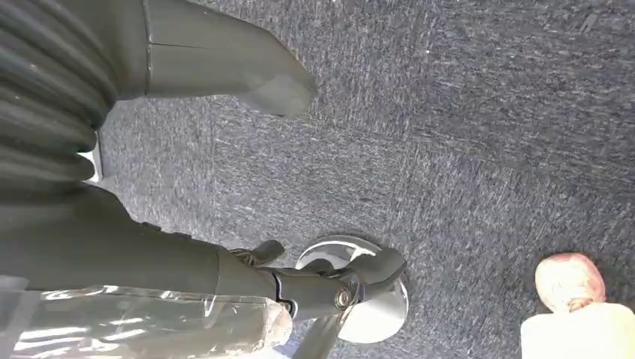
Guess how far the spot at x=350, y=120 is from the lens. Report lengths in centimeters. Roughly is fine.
about 74 centimeters
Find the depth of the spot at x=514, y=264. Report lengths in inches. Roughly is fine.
about 27 inches
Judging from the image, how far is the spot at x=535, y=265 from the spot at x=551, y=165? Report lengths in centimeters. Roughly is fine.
about 22 centimeters
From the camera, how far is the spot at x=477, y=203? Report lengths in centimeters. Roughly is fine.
about 69 centimeters
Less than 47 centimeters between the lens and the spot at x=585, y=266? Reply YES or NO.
NO
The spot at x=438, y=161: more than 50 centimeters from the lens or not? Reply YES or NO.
YES
